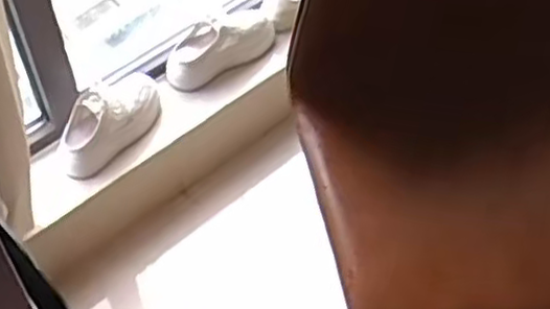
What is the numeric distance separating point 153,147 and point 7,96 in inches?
20.12

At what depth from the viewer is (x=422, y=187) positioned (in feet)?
2.729

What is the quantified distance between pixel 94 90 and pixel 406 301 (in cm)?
97.3

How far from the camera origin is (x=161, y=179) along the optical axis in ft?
5.409

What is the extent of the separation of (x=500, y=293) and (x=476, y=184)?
11.8 centimetres

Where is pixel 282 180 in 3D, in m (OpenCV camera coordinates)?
(0.019, 0.066, 2.046)

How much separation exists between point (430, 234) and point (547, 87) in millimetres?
291

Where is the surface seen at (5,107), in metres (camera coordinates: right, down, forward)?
(-0.410, -0.072, 1.164)

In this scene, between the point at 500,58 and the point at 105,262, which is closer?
the point at 500,58

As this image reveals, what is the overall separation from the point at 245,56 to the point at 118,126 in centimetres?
36.3

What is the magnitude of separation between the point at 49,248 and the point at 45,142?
0.225m

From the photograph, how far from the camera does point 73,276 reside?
169.9 cm

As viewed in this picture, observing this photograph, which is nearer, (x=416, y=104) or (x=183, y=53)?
(x=416, y=104)

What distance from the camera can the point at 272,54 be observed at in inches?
71.55

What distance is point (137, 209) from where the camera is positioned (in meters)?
1.681

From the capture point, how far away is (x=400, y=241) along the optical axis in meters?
0.771

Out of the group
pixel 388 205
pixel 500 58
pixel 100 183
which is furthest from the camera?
pixel 100 183

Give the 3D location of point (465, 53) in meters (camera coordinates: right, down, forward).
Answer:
(0.225, -0.120, 0.949)

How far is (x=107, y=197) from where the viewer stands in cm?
161.4

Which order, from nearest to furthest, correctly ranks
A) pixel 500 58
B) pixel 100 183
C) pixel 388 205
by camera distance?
pixel 388 205 < pixel 500 58 < pixel 100 183

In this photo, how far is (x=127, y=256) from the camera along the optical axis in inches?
69.76

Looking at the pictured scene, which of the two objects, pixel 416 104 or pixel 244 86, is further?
pixel 244 86

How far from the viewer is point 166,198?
67.37 inches
